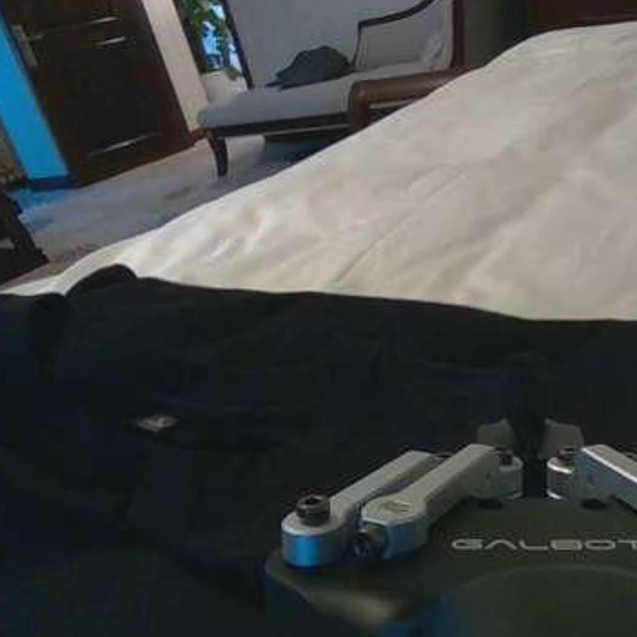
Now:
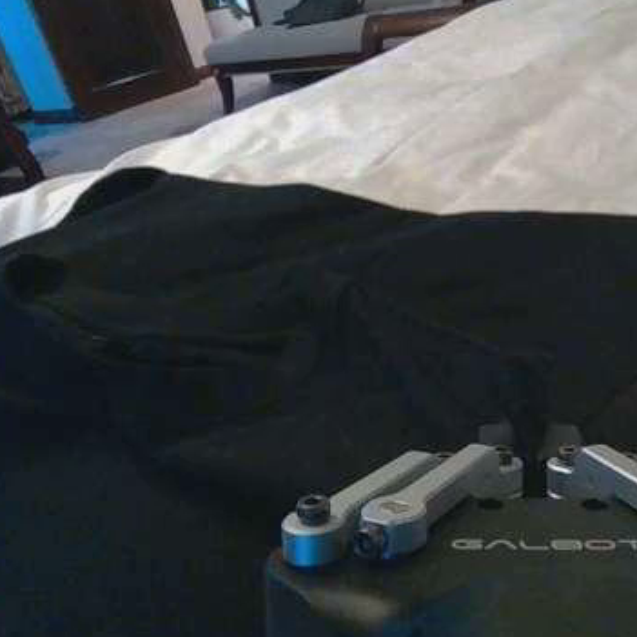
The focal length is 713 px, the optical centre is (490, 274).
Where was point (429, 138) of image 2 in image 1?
[401, 241]
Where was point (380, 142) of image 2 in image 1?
[349, 244]
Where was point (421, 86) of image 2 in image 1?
[398, 172]
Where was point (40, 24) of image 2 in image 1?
[35, 94]
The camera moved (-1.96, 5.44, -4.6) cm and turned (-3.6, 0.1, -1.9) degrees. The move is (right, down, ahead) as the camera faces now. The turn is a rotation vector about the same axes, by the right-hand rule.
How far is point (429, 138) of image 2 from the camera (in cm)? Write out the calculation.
Same point in image 1: (401, 241)
Lens distortion: small
Corrected for the turn = (401, 241) rotated by (3.6, -0.1, 1.9) degrees = (401, 193)
Disparity in y = 193 - 138 = 55 px
Pixels from centre = 193 - 274 = -81 px
Depth = (focal length · move down - pixels from centre · move ahead) / disparity = (713 · 5.44 - (-81) · (-4.6)) / 55 = (3878.72 - 372.6) / 55 = 3506.12 / 55 = 63.7 cm
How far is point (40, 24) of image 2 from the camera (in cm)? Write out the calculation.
Same point in image 1: (35, 94)
Lens distortion: small
Corrected for the turn = (35, 94) rotated by (3.6, -0.1, 1.9) degrees = (32, 30)
Disparity in x = 32 - 40 = -8 px, too small to triangulate
Depth ≈ 413.1 cm
